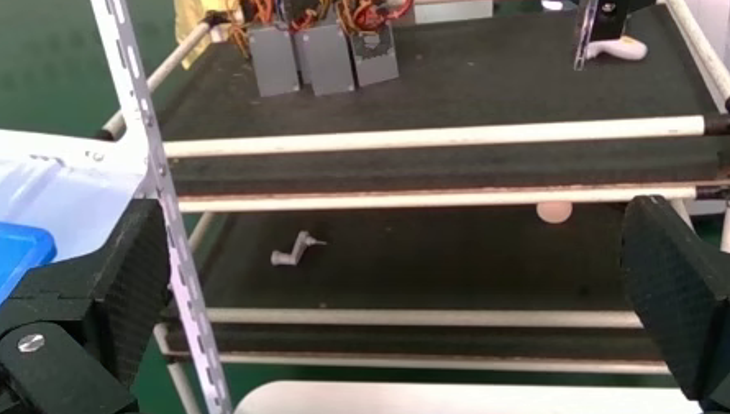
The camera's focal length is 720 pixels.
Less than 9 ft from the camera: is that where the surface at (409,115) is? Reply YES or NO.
YES
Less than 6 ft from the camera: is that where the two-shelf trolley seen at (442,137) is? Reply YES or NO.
YES
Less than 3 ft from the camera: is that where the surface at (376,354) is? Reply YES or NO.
NO
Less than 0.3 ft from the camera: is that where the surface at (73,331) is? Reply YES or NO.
NO
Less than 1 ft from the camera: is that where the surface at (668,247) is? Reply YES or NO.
YES
